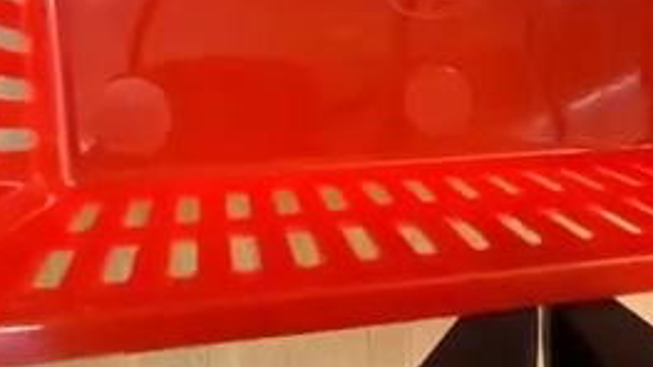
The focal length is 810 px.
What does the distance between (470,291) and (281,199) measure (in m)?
0.053

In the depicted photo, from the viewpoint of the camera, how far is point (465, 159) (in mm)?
156

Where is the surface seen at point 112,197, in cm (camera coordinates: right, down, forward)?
(-3.4, 0.2, 14.4)

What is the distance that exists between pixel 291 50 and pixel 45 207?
0.162ft

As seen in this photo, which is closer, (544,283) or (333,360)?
(544,283)

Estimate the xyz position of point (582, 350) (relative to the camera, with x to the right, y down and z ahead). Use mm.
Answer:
(25, 17, 78)

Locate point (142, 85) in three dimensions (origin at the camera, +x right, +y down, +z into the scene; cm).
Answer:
(-3.2, -1.8, 15.3)

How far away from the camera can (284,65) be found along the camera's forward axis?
15.4cm

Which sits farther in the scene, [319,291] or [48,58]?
[48,58]

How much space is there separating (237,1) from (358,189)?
44mm

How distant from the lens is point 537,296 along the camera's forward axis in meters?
0.085

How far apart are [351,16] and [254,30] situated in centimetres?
1.8

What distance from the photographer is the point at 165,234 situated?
0.393 ft

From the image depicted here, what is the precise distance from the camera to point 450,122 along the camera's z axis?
157mm

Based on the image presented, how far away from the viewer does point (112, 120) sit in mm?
153

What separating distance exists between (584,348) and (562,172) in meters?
0.068

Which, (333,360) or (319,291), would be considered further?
(333,360)

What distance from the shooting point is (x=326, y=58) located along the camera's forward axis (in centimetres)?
15.5

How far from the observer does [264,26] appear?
0.505 ft

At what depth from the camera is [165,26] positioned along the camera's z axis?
0.153 meters

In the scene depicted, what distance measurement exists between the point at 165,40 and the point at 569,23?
0.077 meters
